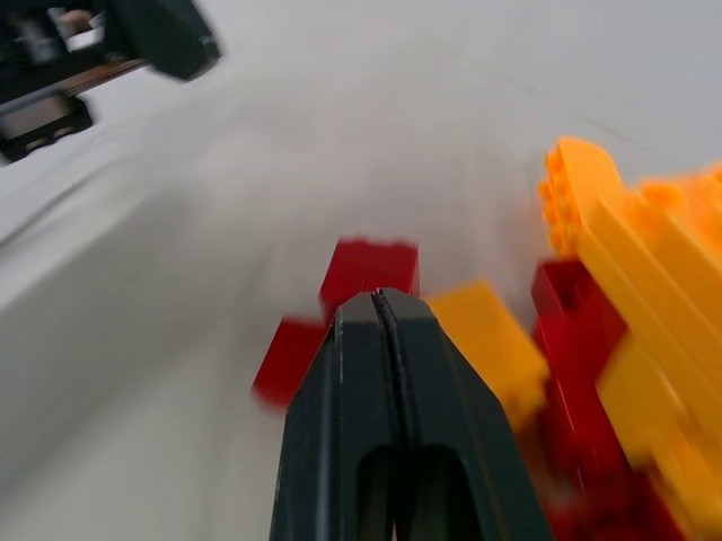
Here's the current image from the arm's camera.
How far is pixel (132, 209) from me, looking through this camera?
23.6 cm.
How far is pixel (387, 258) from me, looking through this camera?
15.5 cm.
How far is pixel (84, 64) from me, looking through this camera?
14.9 cm.
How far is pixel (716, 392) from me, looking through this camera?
7.8 cm.
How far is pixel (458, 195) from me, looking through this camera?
21.0 cm.
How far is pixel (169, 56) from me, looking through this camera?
12.9 cm.
